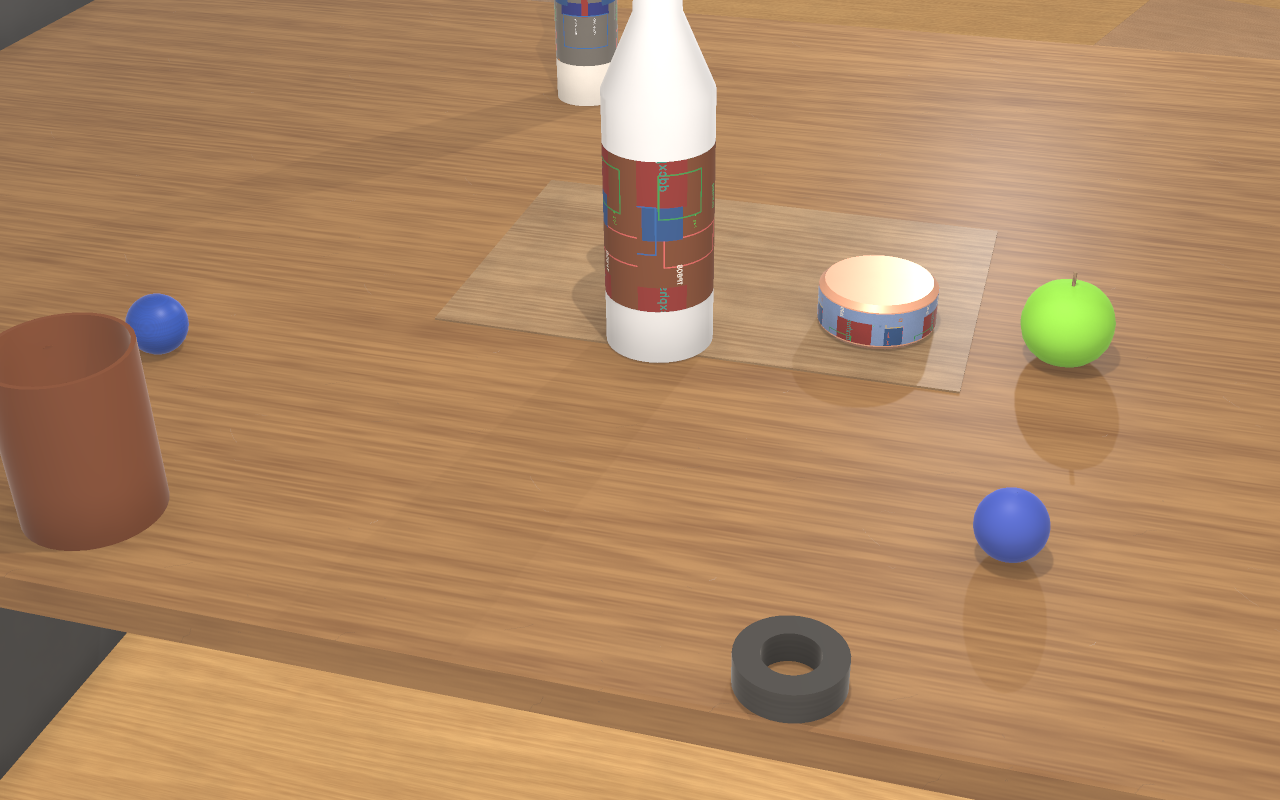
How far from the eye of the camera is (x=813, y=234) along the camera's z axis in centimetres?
123.6

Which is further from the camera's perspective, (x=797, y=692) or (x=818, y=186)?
(x=818, y=186)

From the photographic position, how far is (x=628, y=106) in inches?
38.33

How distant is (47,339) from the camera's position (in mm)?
912

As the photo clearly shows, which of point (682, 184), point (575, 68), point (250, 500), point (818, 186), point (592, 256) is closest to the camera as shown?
point (250, 500)

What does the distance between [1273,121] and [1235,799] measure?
2.924 feet

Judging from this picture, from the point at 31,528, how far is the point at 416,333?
0.313 m

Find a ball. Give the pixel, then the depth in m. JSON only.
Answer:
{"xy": [158, 323], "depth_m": 1.062}

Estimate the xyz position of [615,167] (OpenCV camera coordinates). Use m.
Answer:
(-0.016, -0.152, 1.004)

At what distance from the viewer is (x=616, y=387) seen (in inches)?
41.10

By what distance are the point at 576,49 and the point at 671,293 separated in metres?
0.496

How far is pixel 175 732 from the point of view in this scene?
73.99 inches

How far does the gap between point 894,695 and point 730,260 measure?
1.613 feet

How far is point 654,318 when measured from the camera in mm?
1050

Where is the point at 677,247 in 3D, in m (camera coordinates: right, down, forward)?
(0.025, -0.102, 1.023)

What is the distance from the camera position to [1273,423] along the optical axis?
3.269 feet

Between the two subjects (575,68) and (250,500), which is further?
(575,68)

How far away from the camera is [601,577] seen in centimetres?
87.0
